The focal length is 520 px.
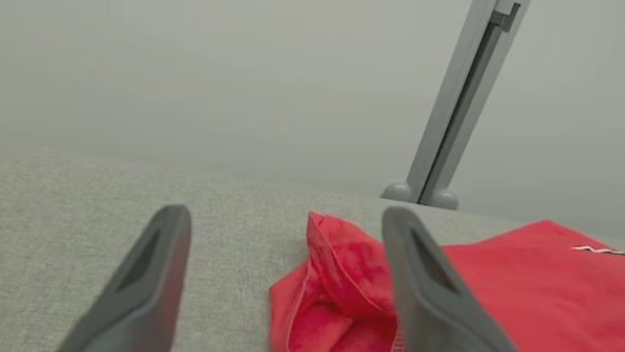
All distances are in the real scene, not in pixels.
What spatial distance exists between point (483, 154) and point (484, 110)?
6.5cm

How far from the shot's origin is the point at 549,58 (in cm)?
65.8

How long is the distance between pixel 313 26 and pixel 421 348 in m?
0.576

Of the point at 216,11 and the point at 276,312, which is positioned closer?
the point at 276,312

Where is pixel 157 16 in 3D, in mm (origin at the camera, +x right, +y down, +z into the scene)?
(-181, -186, 602)

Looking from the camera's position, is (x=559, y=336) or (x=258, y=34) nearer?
(x=559, y=336)

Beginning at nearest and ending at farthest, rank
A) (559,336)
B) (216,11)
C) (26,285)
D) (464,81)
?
(559,336), (26,285), (216,11), (464,81)

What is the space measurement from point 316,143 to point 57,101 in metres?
0.334

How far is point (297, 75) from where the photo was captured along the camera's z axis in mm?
647

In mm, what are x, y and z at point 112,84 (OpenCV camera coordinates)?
(-248, -113, 637)

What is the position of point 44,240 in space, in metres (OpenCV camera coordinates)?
(-0.146, 0.035, 0.277)

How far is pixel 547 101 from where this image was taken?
0.685 metres

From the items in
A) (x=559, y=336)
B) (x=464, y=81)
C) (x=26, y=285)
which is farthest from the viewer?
(x=464, y=81)

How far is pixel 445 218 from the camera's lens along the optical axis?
0.410m

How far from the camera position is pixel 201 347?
9.12 inches

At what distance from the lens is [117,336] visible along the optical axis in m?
0.073

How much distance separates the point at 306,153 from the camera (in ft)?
2.299

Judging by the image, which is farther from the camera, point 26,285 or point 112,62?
point 112,62

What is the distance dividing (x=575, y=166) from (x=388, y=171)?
26.7 centimetres

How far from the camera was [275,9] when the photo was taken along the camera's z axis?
0.608 m

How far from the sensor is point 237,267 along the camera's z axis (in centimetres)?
29.0

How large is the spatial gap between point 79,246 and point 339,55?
43.7cm

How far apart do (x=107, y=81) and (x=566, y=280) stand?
0.561 meters
